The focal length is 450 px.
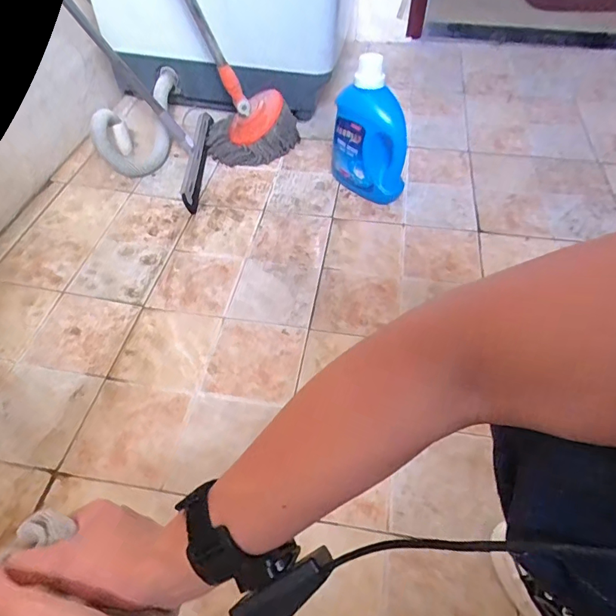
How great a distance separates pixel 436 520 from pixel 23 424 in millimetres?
587

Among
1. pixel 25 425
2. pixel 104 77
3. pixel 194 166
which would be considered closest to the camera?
pixel 25 425

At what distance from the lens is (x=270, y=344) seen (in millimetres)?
749

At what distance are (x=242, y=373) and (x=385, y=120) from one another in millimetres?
539

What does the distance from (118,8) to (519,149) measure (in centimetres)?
95.5

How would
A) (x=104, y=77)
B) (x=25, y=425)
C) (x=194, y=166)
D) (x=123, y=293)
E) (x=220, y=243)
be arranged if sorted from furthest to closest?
(x=104, y=77) → (x=194, y=166) → (x=220, y=243) → (x=123, y=293) → (x=25, y=425)

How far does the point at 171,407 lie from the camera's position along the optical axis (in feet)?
2.21

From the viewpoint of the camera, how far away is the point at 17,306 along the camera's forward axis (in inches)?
30.64

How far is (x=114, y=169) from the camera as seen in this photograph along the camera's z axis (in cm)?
98.1

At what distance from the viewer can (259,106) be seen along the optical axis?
1.04m

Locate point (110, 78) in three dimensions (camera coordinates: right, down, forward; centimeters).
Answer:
(-49.4, -57.3, 113.0)

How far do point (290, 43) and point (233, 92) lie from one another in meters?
0.17

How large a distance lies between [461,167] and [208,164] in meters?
0.60

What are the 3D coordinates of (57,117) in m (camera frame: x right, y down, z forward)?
(-0.562, -0.426, 1.013)

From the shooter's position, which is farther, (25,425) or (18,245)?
(18,245)

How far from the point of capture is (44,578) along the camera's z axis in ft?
1.00

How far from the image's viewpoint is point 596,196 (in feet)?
3.11

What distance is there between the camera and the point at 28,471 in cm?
61.3

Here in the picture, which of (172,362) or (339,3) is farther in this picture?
(339,3)

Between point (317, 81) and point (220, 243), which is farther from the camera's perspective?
point (317, 81)

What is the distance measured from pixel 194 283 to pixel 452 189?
57.5 centimetres

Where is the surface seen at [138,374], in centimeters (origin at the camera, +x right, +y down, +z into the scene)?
(-26.7, 10.5, 71.5)

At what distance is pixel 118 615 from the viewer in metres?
0.31
